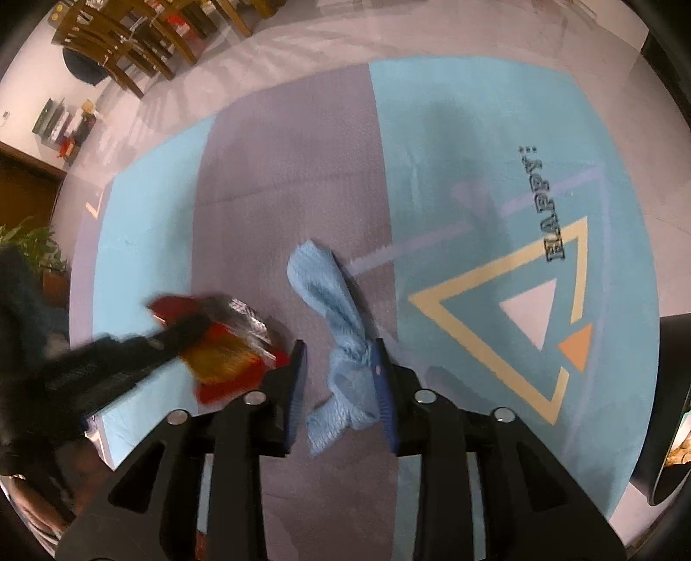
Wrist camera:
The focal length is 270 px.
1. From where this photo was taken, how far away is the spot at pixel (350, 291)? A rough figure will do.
17 cm
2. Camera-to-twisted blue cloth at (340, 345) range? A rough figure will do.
16 cm
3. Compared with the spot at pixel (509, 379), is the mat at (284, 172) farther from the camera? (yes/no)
yes
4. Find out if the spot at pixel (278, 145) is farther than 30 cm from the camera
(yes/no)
no
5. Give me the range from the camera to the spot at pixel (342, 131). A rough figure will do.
19 cm
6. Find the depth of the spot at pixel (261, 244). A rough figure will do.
19 cm
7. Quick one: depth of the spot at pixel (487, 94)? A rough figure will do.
16 cm
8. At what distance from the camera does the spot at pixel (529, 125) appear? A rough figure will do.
15 cm
